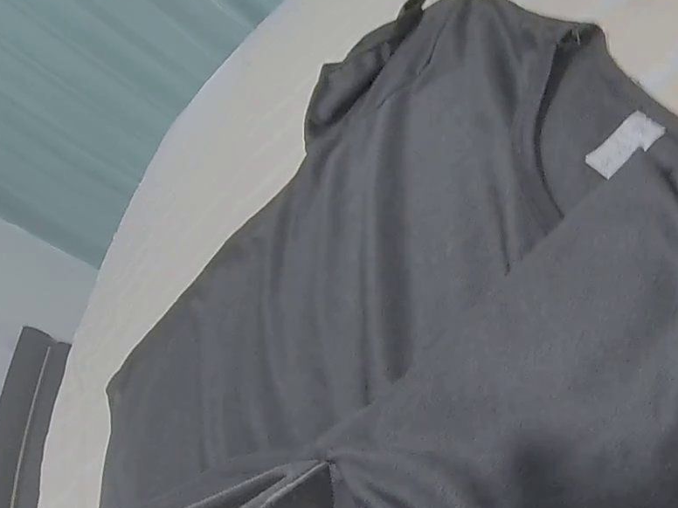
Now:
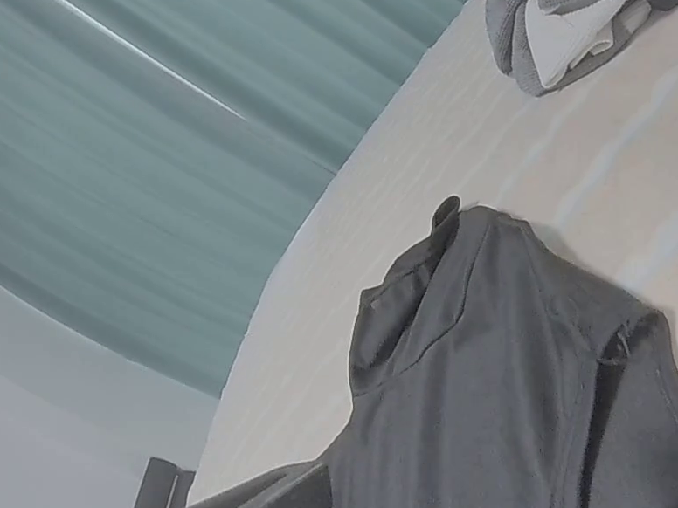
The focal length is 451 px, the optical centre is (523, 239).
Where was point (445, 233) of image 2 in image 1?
[411, 18]
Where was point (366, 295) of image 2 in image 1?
[326, 69]
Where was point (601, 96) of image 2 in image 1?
out of view
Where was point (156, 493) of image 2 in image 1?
[32, 367]
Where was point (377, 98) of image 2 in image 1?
out of view
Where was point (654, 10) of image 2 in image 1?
out of view
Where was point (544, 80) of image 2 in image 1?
out of view
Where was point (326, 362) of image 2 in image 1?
[261, 154]
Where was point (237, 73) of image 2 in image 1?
out of view
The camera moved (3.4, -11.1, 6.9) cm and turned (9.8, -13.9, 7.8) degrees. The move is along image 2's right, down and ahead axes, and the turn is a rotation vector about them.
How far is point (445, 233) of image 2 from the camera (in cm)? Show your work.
Same point in image 1: (411, 18)
Lens distortion: too large to triangulate
Estimated depth ~ 33.4 cm
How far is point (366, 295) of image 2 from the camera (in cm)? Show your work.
Same point in image 1: (326, 69)
Lens distortion: too large to triangulate
Estimated depth ~ 35.4 cm
